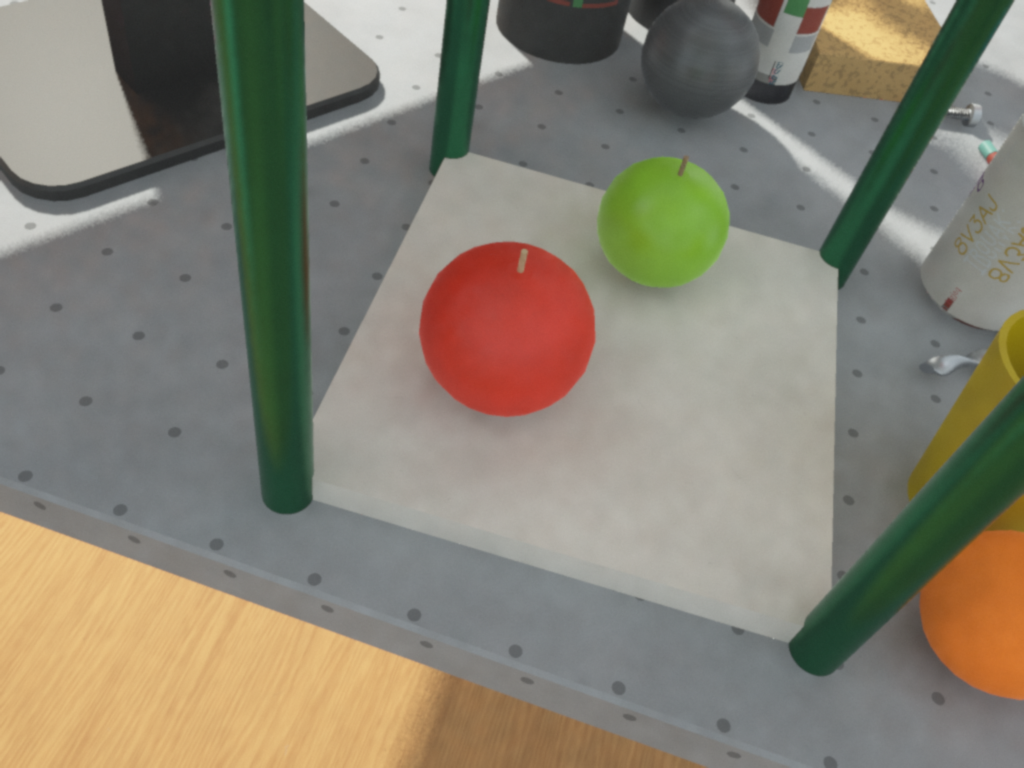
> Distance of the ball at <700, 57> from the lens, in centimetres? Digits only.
54.1
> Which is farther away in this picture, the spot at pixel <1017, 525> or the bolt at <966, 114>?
bolt at <966, 114>
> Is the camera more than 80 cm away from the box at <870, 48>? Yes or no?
No
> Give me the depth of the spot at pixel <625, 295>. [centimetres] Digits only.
46.0
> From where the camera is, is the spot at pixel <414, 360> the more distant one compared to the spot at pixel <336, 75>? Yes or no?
No
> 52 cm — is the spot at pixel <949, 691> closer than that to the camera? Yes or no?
Yes
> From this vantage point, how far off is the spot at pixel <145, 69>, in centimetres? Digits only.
50.4
